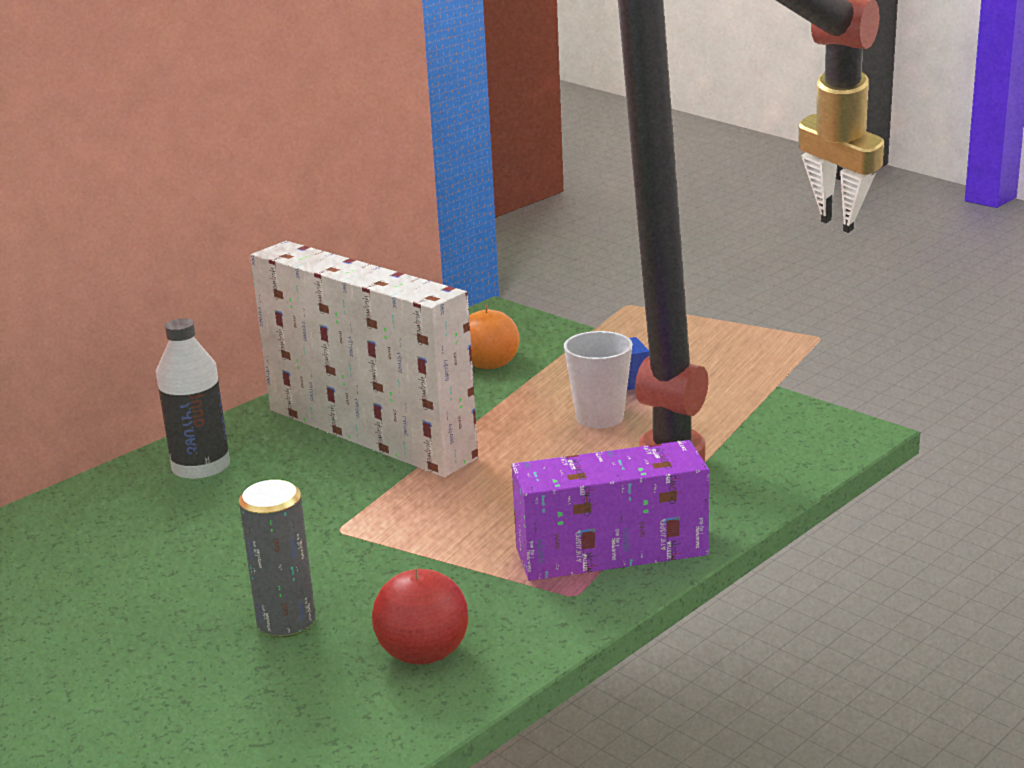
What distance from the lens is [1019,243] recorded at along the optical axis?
4051 millimetres

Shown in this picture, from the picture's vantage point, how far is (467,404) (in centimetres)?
159.3

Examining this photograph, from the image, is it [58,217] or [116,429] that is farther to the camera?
[116,429]

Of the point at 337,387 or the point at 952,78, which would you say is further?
the point at 952,78

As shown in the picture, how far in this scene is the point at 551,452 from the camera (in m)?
1.63

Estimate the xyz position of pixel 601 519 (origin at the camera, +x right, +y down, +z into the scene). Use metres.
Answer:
(0.082, 0.125, 1.392)

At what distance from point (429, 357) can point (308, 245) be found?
0.47 m

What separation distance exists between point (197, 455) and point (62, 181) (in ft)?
1.13

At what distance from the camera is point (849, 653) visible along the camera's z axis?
2427 mm

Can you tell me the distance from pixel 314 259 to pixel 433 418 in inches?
9.18

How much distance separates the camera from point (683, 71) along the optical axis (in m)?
5.34

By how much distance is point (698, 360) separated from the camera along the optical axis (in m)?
1.83

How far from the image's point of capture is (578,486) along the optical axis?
137.4 centimetres

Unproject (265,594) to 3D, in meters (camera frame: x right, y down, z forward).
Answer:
(-0.215, 0.184, 1.321)

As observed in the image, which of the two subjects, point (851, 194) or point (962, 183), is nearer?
point (851, 194)

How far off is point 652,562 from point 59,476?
2.446 feet

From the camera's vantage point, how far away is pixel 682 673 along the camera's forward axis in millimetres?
2400

